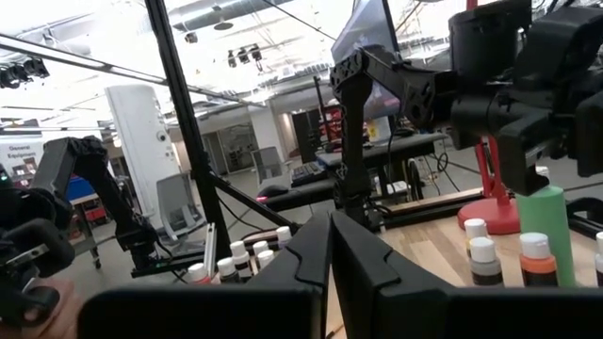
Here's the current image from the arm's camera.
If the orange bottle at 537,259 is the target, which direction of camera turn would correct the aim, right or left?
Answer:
Right.
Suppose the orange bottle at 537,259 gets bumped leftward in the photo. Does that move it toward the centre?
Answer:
Yes.
